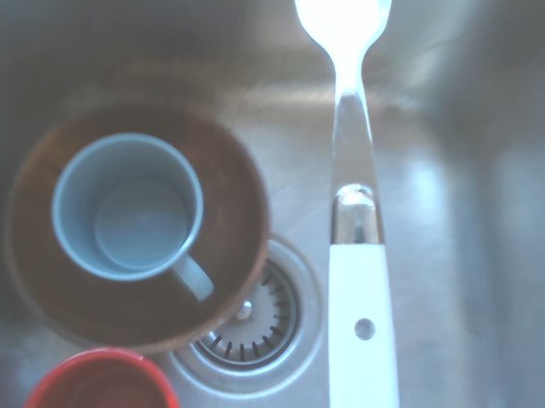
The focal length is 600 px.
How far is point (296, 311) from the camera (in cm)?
46.7
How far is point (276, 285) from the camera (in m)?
0.472
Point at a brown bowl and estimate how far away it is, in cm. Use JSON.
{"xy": [152, 314], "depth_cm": 43.1}
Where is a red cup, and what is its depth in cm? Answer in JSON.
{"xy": [101, 378], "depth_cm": 42.1}
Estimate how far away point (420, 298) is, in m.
0.469
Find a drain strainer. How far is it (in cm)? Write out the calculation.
Location: (250, 340)
Edge pixels: (225, 364), (292, 288)
Apparent span = sqrt((292 - 225)**2 + (364 - 288)**2) = 101 px
Real span ~ 7.7 cm
Distance from the camera = focal length * real span / apparent span = 600 * 7.7 / 101 = 45.7 cm
